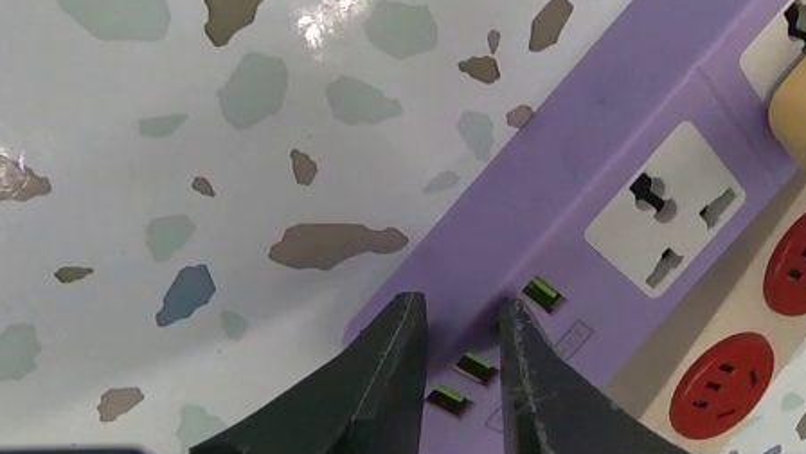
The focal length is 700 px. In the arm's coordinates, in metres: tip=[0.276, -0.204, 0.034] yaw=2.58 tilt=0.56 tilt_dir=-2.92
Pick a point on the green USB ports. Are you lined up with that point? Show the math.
Green USB ports: pixel (542, 289)
Where the gripper would land: (460, 305)
Error right in the picture ≈ 0.016 m
Error up in the picture ≈ 0.002 m
Picture right, in the arm's axes = (cos(yaw), sin(yaw)) = (cos(2.58), sin(2.58)) = (-0.846, 0.533)
Picture up, in the arm's axes = (-sin(yaw), cos(yaw)) = (-0.533, -0.846)
Move = error right × picture right + error up × picture up = 0.016 × (-0.846, 0.533) + 0.002 × (-0.533, -0.846) = (-0.015, 0.007) m
Target = tip + move = (0.276, -0.204) + (-0.015, 0.007) = (0.261, -0.197) m
Distance to move = √((-0.015)² + 0.007²) = 0.017 m
Lined up (within 0.02 m)? 0.017 < 0.02, so yes
